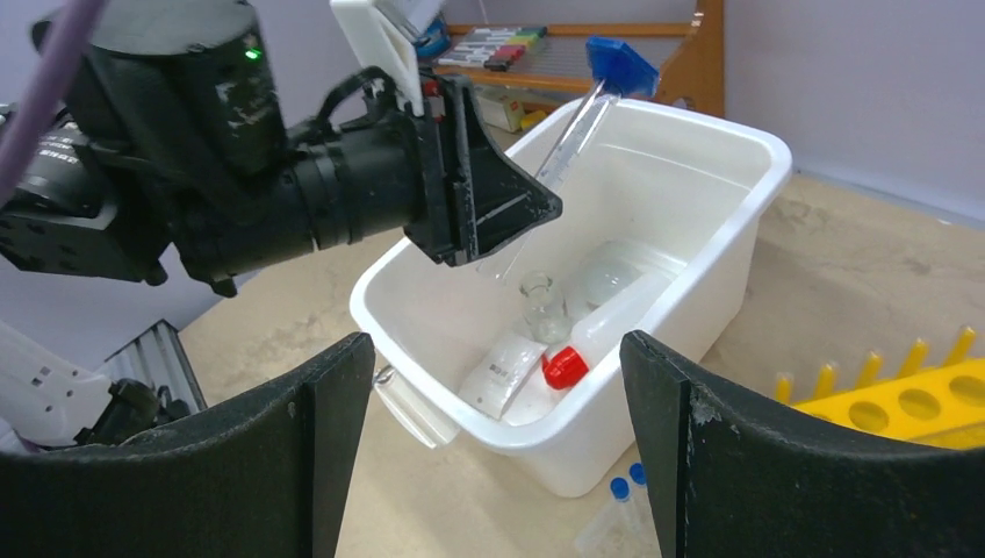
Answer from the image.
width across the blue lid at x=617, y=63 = 1.2 inches
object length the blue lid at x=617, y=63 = 1.7 inches
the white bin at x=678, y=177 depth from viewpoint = 19.0 inches
